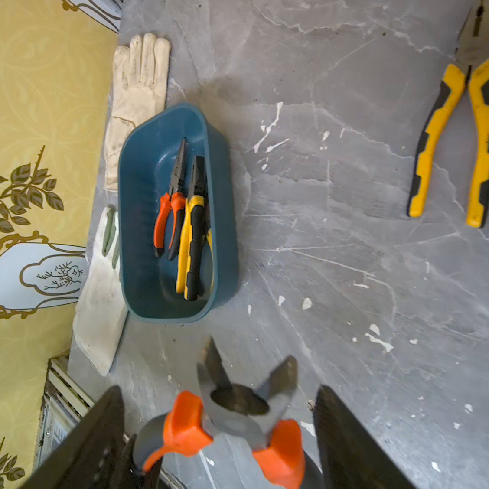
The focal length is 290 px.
(1) Treated as a south-up map, would the orange-handled pliers at (173, 200) lie to the south of the yellow-handled pliers at (474, 70)?
Solution: no
(2) From the camera's view, the orange-handled pliers at (173, 200) is not on which side of the yellow-handled pliers at (474, 70): right or left?
Solution: right
(3) To slide the yellow-handled pliers at (474, 70) to the nearest side edge of the photo, which way should it move, right or left?
Solution: right
(4) Suppose the yellow-handled pliers at (474, 70) and the orange-handled pliers at (173, 200) were shifted, keeping their distances from the camera, so it looked straight through both. Which would be at the back, the yellow-handled pliers at (474, 70) or the orange-handled pliers at (173, 200)?
Solution: the orange-handled pliers
